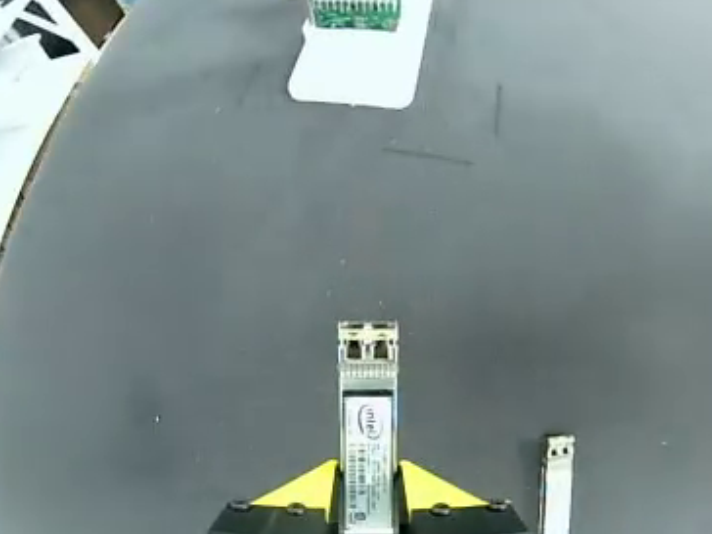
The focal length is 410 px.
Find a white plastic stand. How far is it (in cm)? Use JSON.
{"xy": [351, 67], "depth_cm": 23.5}
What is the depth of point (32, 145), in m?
1.002
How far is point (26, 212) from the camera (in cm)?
24.0
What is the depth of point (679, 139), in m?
0.215
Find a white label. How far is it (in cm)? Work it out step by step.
Location: (368, 413)
Edges: (343, 464), (394, 464)
Span in pixels = 394 - 343 = 51 px
Actual span ≈ 1.4 cm
Depth = focal length × actual span / span in pixels = 410 × 1.4 / 51 = 11.3 cm
